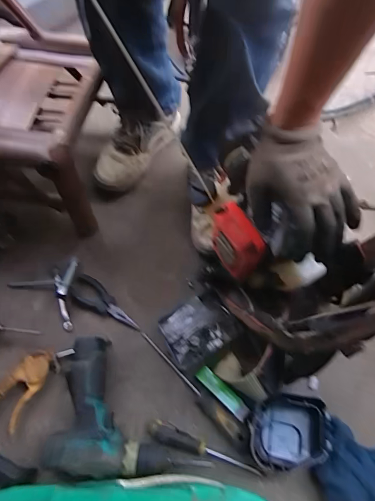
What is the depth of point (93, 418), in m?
0.511
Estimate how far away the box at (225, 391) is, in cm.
55.8
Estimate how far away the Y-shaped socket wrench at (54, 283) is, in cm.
64.1
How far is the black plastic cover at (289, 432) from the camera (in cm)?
52.9
